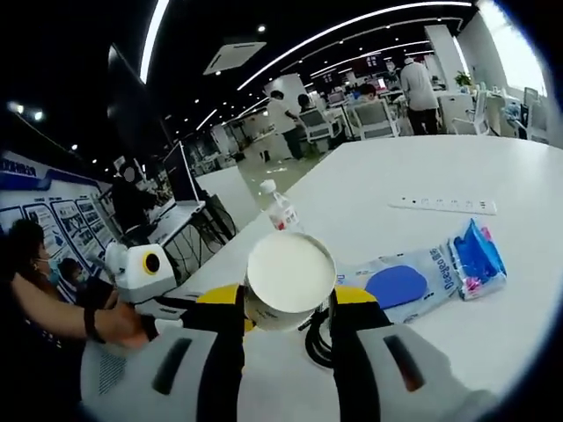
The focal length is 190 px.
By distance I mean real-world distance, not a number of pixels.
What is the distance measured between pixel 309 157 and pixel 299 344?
3.667 meters

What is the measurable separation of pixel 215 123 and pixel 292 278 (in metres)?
5.687

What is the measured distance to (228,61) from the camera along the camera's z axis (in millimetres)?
2369

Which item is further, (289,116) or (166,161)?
(289,116)

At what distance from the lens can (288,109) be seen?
3153mm

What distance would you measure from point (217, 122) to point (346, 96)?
144.86 inches

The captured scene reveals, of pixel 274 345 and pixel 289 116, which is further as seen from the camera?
pixel 289 116

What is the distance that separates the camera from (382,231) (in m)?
0.362

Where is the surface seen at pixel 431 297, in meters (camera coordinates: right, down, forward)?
(0.216, 0.132, 0.185)

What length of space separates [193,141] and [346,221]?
537.0cm

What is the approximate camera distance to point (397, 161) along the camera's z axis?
58.7 cm

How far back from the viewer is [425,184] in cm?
41.1

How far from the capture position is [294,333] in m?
0.254

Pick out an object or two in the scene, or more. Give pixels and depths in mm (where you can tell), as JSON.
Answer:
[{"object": "black cable", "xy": [317, 338]}, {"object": "water bottle", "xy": [283, 211]}, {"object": "white table", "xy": [422, 167], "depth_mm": 479}, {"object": "blue tissue pack", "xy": [479, 259]}, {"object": "white power strip", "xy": [444, 205], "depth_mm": 316}]

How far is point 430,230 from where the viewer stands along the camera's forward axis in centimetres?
29.1

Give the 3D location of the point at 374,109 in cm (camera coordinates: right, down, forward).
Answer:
(101.2, -111.5, 171.6)

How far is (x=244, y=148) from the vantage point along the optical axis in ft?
16.942

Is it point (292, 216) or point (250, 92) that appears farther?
point (250, 92)
